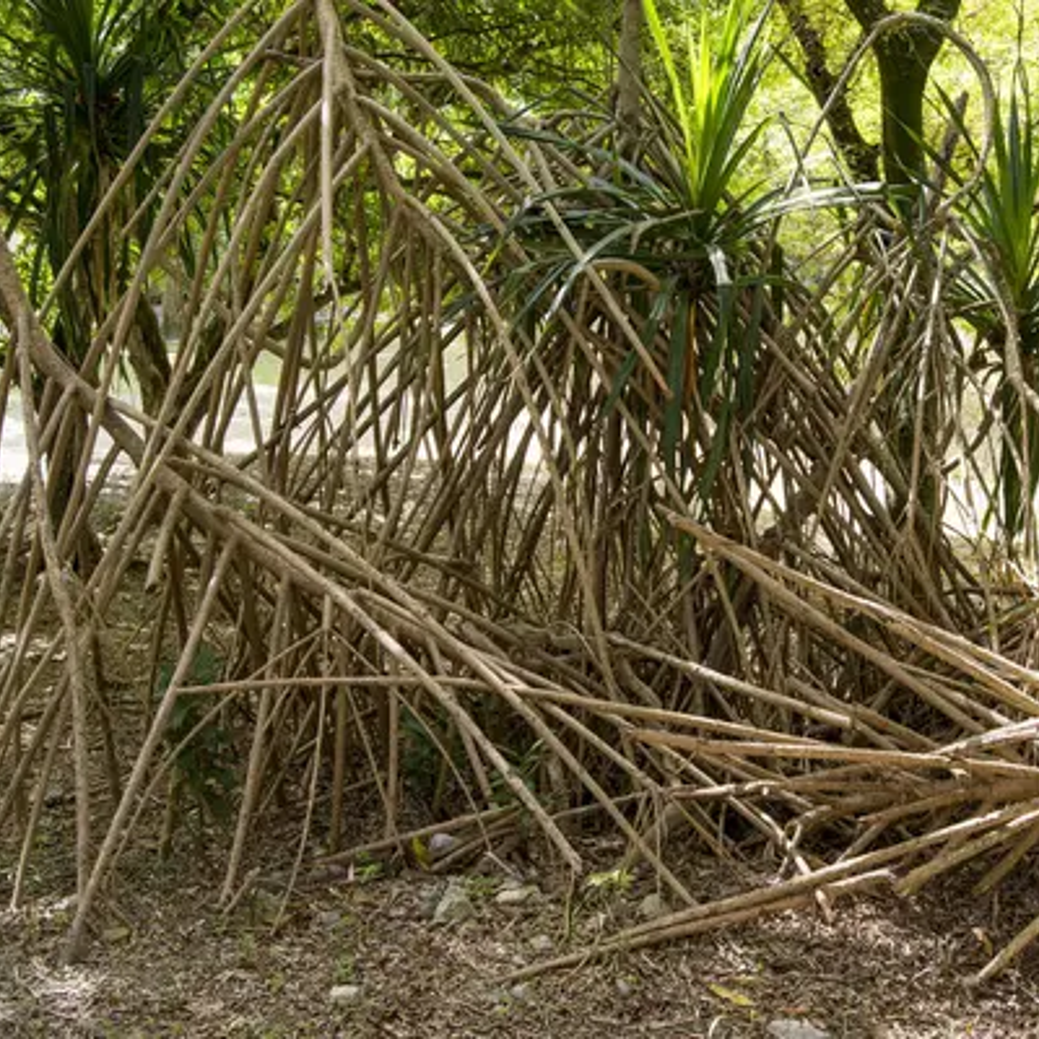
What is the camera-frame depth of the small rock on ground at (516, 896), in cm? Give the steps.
Edges: (494, 894), (540, 894)
True span across the line of sight ≈ 7.2 cm
Span in pixels = 540 - 494 = 46 px
Focal length ≈ 1740 px
Depth = focal length * true span / span in pixels = 1740 * 7.2 / 46 = 272.3 cm
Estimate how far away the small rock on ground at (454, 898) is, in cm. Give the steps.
Edges: (465, 880), (443, 924)
True span across the line of sight ≈ 7.7 cm
Span in pixels = sqrt((465 - 443)^2 + (924 - 880)^2) = 49 px
Depth = focal length * true span / span in pixels = 1740 * 7.7 / 49 = 273.4 cm
